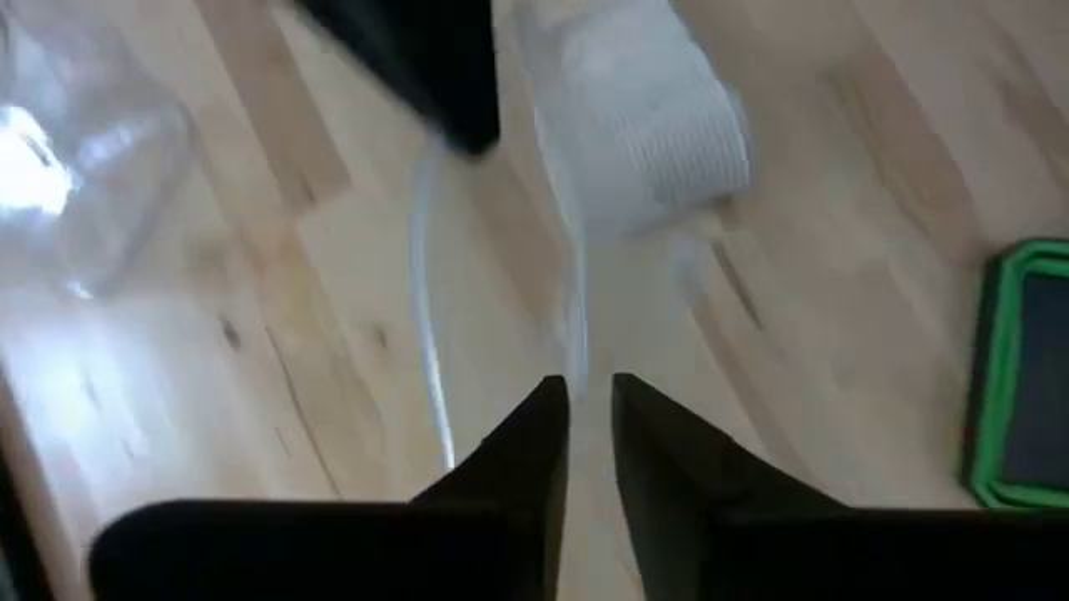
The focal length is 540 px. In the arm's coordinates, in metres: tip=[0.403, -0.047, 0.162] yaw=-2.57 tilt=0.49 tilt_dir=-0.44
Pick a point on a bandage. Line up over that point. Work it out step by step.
Bandage: at (652, 126)
Going straight down, the gripper lands at: (651, 363)
Offset right in the image: about 0.005 m
Offset up in the image: about 0.104 m
Image right, in the arm's axes = (cos(yaw), sin(yaw)) = (cos(-2.57), sin(-2.57)) = (-0.841, -0.541)
Image up, in the arm's axes = (-sin(yaw), cos(yaw)) = (0.541, -0.841)
Move = offset right * image right + offset up * image up = 0.005 * (-0.841, -0.541) + 0.104 * (0.541, -0.841) = (0.052, -0.090) m
New position = tip + move = (0.403, -0.047) + (0.052, -0.090) = (0.455, -0.137) m
Length of the move = sqrt(0.052^2 + (-0.090)^2) = 0.104 m
Lined up already (within 0.02 m)? 0.104 >= 0.02, so no
